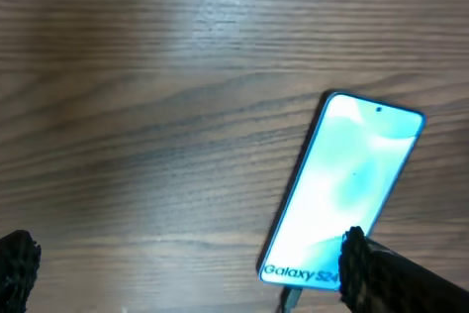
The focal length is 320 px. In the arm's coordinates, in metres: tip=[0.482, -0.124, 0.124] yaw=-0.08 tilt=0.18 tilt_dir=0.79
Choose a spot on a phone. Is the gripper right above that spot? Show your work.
Phone: at (364, 134)
Where the gripper would land: (169, 127)
Error right in the picture ≈ 0.132 m
Error up in the picture ≈ -0.004 m
Picture right, in the arm's axes = (cos(yaw), sin(yaw)) = (cos(-0.08), sin(-0.08)) = (0.997, -0.080)
Picture up, in the arm's axes = (-sin(yaw), cos(yaw)) = (0.080, 0.997)
Move = error right × picture right + error up × picture up = 0.132 × (0.997, -0.080) + (-0.004) × (0.080, 0.997) = (0.131, -0.015) m
Target = tip + move = (0.482, -0.124) + (0.131, -0.015) = (0.613, -0.139) m
Length of the move = √(0.131² + (-0.015)²) = 0.132 m
Lined up (within 0.02 m)? 0.132 ≥ 0.02, so no
